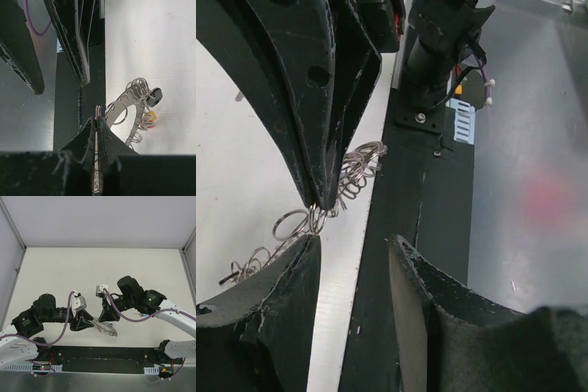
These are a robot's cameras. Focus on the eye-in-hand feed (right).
Q1. how far from the dull metal sheet at pixel column 562, row 204 are the gripper tips right now
(in centimeters) Roughly is fine.
A1. 43 cm

